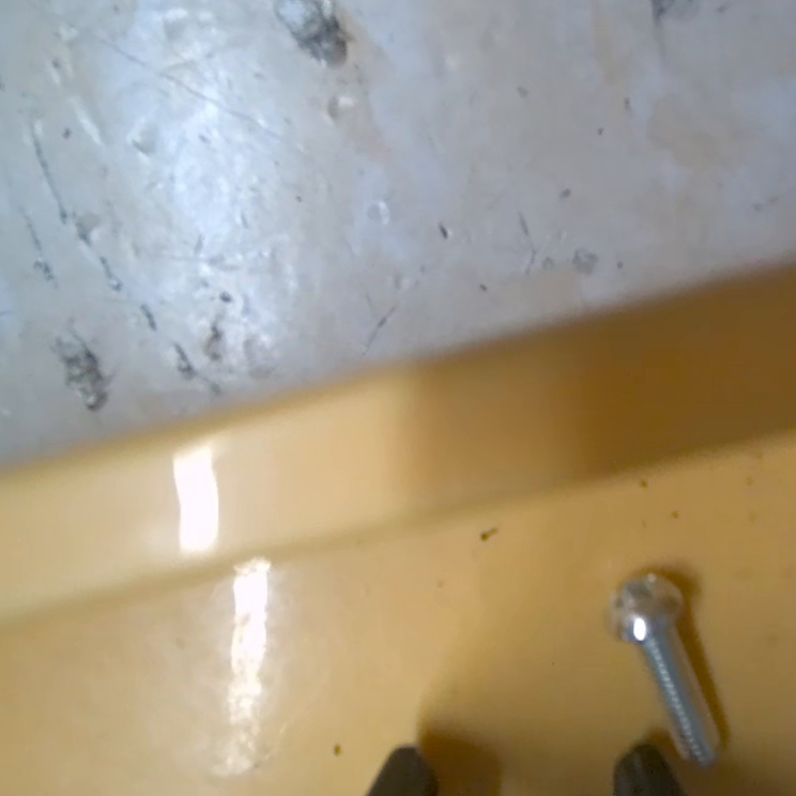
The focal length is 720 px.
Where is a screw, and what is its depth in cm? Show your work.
Position in the image: (645, 609)
Edge pixels: (629, 579), (719, 742)
Size in pixels = √((719 − 629)² + (742 − 579)²) = 186 px
True size ≈ 2.4 cm
Distance = focal length × true size ÷ size in pixels = 720 × 2.4 ÷ 186 = 9.3 cm
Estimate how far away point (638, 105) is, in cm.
8.7
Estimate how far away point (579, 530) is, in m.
0.093
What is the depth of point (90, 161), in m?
0.092
